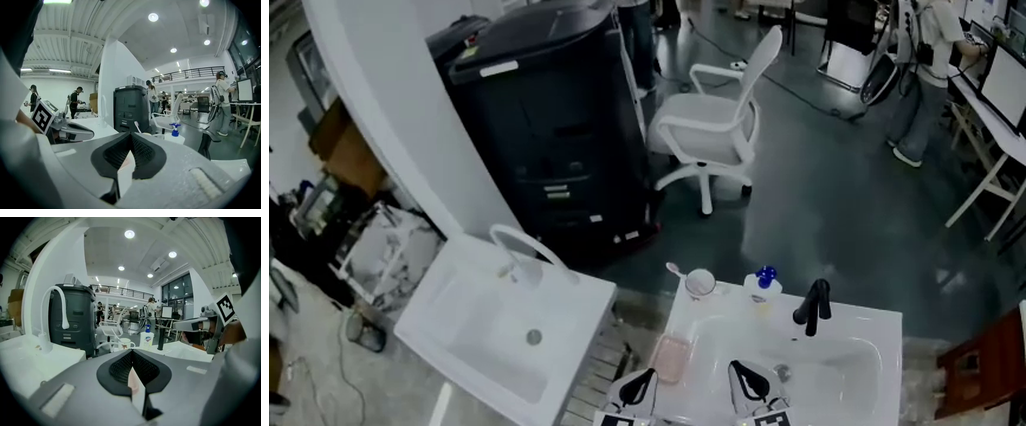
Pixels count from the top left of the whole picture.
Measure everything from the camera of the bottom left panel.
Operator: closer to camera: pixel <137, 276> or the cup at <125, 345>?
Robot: the cup at <125, 345>
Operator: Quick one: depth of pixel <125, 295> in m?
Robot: 5.66 meters
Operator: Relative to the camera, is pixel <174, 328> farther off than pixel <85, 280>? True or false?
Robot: false
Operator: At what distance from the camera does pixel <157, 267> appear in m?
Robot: 3.63 meters
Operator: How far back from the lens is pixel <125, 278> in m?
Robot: 5.60 meters
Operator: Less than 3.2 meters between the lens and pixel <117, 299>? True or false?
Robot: false
